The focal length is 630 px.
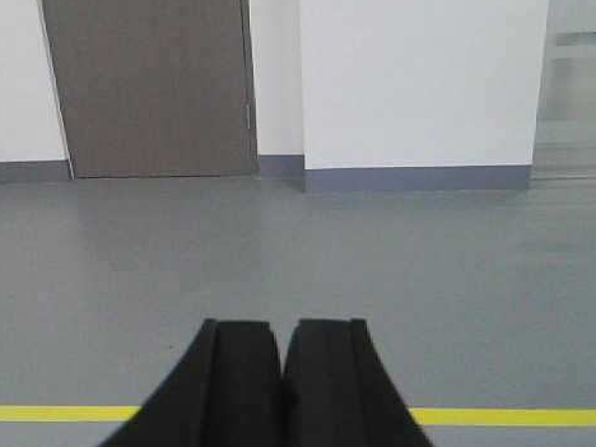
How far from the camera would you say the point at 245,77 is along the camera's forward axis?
9.202ft

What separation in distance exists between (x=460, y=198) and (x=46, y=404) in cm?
177.2

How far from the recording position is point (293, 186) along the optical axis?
9.263ft

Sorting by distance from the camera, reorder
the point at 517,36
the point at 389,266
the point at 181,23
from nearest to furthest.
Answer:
the point at 389,266 < the point at 517,36 < the point at 181,23

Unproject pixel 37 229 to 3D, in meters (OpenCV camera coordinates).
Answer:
(-1.032, 0.025, 2.492)

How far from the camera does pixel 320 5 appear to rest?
244.8 centimetres

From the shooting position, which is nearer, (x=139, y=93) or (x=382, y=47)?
(x=382, y=47)

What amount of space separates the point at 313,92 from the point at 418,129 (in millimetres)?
461

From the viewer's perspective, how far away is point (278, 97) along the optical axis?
2837 millimetres

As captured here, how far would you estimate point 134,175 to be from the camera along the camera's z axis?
9.934 feet

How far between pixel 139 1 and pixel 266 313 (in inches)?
63.20

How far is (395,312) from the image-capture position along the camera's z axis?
1.822 metres

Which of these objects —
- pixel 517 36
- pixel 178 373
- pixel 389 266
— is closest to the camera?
pixel 178 373

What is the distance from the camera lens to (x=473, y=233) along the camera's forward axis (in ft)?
7.538

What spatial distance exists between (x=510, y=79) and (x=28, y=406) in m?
2.067

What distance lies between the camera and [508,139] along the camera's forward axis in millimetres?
2626

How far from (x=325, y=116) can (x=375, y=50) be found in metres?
0.333

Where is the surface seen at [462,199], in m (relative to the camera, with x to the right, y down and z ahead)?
(0.678, -0.100, 2.610)

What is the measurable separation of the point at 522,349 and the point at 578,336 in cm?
16.6

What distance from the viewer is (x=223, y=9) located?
269.2 centimetres

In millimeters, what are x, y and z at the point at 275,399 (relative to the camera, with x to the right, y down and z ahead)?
(-4, 31, 111)

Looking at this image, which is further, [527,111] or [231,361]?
[527,111]
